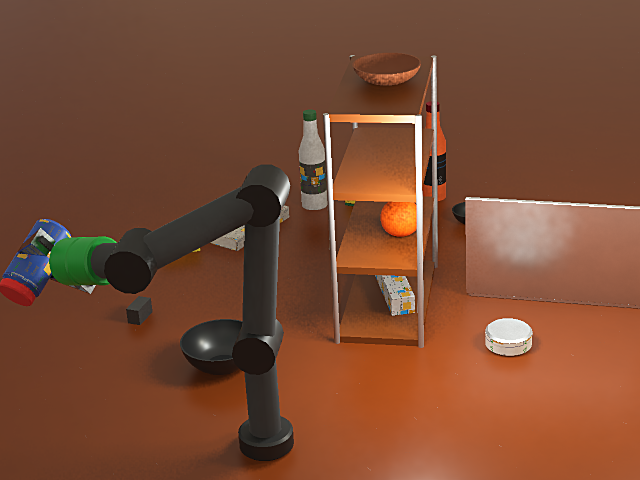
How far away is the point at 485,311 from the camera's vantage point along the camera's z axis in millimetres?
2314

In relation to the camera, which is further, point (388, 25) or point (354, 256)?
point (388, 25)

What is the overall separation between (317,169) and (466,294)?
527 mm

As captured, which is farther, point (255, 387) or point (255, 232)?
point (255, 387)

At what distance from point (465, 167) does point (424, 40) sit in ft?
3.41

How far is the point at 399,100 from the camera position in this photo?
207.5cm

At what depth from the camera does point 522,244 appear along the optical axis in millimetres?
2274

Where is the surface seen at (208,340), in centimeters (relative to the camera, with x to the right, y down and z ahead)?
(-20.8, 18.8, 222.3)

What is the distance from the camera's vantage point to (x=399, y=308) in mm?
2284

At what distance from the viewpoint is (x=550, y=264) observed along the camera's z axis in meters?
2.28

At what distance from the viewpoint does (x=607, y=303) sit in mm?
2303

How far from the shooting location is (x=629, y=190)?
2.77 meters

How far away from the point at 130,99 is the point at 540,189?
1.31 meters

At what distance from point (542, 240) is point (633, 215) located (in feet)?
0.58

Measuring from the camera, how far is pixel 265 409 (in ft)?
6.23

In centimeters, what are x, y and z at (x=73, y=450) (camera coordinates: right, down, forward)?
(-40.9, 34.9, 197.7)
